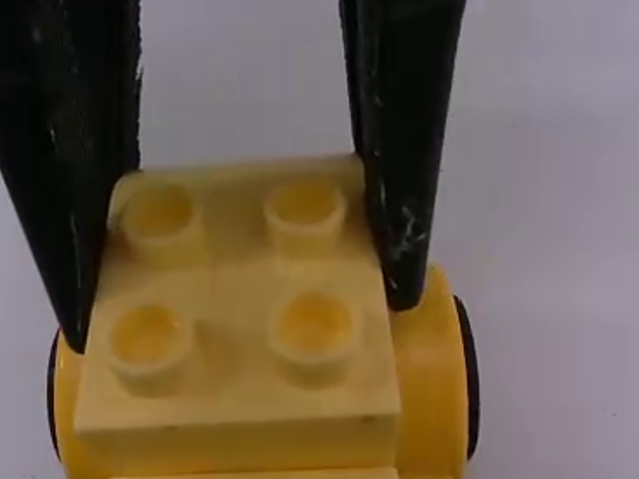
depth reading for pixel column 49, row 99: 64mm
foreground pick, pixel column 184, row 155 vs pixel column 323, row 367: Pixel column 323, row 367
camera proximity pixel column 304, row 108 vs pixel column 32, row 30: Pixel column 32, row 30
depth of pixel column 400, row 254: 76mm
pixel column 495, row 276 z-depth: 137mm
Euclidean distance pixel column 32, row 30 to pixel column 400, row 254: 43mm
distance pixel column 49, row 99 to pixel column 495, row 276: 97mm
